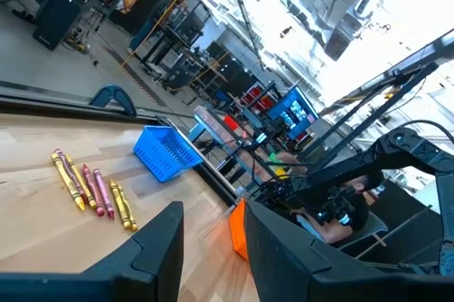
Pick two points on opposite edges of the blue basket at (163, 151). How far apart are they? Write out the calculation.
Physical size ~ 10.9 cm
Edge pixels: (144, 128), (182, 172)
Size in pixels = sqrt((182 - 144)**2 + (172 - 128)**2) = 58 px
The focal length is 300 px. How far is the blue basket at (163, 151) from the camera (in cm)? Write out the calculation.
Distance from the camera = focal length * physical size / size in pixels = 300 * 10.9 / 58 = 56.4 cm
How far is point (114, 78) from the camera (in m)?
4.007
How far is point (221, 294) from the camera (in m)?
0.435
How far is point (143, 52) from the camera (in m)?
4.748
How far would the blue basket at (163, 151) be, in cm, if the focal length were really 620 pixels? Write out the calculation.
Distance from the camera = focal length * physical size / size in pixels = 620 * 10.9 / 58 = 116.5 cm
